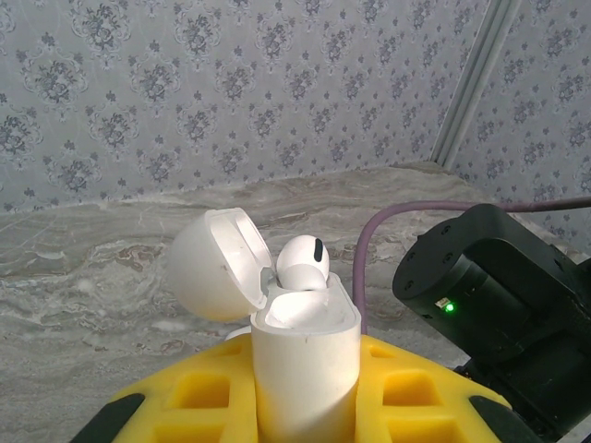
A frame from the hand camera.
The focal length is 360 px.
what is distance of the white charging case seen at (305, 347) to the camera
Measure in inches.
2 inches

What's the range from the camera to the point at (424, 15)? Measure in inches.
26 inches

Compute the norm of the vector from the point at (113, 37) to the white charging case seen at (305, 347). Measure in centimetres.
53 centimetres

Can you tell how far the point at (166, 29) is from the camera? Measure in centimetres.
48 centimetres

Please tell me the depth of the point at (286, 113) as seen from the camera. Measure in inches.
24 inches

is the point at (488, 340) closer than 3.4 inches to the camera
no

